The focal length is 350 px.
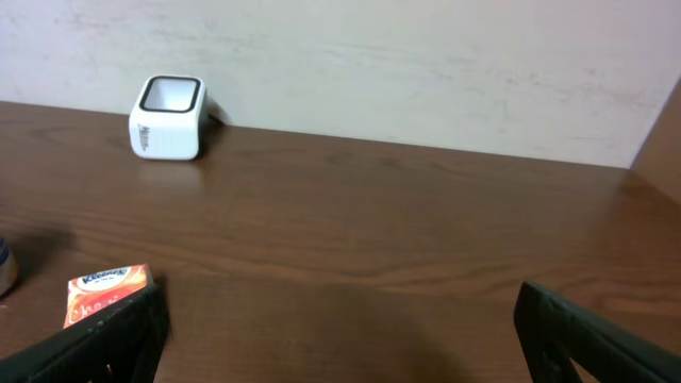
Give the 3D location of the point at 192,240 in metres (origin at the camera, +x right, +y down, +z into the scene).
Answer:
(-0.148, 0.052, 0.351)

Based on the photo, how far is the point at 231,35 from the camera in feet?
1.744

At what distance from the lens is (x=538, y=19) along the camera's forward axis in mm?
515

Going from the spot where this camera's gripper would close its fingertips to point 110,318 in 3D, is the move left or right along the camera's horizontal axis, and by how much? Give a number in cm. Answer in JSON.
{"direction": "left", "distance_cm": 4.9}

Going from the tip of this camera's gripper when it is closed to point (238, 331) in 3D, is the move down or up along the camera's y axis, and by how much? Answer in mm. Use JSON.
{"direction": "down", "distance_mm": 76}

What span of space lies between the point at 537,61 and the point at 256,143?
46.8 centimetres

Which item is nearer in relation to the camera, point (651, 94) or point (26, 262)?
point (26, 262)

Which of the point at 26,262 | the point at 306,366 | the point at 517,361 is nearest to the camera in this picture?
the point at 306,366

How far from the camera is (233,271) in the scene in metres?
0.321

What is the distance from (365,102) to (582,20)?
1.137 ft

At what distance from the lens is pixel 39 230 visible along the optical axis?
1.118ft

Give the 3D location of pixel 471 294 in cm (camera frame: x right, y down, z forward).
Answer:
(12.9, 10.0, 32.9)

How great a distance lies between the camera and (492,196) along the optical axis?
49.6 centimetres

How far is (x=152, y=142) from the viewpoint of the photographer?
0.461 meters

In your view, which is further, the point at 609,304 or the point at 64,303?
the point at 609,304

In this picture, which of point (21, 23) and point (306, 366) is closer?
point (306, 366)

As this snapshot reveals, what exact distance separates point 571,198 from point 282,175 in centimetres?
43.5

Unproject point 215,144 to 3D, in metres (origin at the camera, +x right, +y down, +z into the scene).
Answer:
(-0.193, -0.073, 0.545)

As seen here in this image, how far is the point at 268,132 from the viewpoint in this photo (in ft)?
1.980

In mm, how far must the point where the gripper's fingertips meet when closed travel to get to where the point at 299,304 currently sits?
214

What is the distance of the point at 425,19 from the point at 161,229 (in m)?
0.462

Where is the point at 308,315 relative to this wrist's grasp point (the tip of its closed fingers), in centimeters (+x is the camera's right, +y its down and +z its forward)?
(-2.4, 7.0, 19.4)

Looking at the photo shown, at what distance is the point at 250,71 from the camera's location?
56.0 cm

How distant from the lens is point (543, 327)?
84 mm

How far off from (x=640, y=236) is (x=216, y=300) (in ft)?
1.714

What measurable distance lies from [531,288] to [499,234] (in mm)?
360

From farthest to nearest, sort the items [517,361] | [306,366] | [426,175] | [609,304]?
[426,175] > [609,304] > [517,361] > [306,366]
